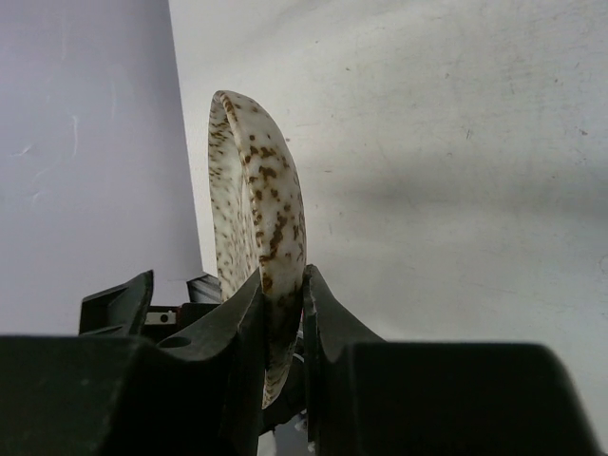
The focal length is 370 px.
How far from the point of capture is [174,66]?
0.605 meters

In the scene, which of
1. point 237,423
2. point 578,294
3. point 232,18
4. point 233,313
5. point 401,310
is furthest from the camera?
point 232,18

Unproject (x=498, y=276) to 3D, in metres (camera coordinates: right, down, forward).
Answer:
(0.138, 0.031, 0.264)

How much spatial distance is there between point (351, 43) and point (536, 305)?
25.1cm

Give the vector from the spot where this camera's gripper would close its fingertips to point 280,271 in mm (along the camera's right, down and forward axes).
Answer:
(-1, -6, -40)

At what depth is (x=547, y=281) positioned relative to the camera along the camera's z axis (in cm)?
24.0

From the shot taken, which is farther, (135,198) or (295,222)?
(135,198)

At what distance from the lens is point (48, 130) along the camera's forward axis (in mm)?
506

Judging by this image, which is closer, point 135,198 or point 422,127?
point 422,127

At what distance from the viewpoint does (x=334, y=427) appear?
0.048 meters

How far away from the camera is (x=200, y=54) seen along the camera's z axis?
0.500 metres

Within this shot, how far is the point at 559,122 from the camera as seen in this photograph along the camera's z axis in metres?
0.218

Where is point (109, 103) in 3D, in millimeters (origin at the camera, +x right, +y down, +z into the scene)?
(-291, -195, 551)

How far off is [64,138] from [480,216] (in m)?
0.543

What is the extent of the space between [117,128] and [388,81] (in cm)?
44.3

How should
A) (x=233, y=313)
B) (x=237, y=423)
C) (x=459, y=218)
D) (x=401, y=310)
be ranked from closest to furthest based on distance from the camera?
1. (x=237, y=423)
2. (x=233, y=313)
3. (x=459, y=218)
4. (x=401, y=310)

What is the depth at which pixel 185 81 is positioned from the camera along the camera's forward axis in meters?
0.548

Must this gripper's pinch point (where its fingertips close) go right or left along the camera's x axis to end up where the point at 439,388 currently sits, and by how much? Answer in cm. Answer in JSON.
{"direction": "right", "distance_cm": 1.8}

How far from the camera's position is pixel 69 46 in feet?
1.666

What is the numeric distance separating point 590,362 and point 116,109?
2.062ft

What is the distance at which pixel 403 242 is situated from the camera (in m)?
0.320

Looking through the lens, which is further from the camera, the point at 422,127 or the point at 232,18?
the point at 232,18

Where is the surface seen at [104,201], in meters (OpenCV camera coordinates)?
(-0.306, -0.049, 0.565)

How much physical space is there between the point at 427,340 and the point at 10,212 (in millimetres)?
539

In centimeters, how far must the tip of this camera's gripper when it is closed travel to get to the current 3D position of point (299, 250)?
3.7

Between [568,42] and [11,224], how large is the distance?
2.027 feet

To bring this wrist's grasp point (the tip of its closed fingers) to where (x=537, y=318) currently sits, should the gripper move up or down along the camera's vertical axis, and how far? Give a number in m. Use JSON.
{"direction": "down", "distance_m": 0.041}
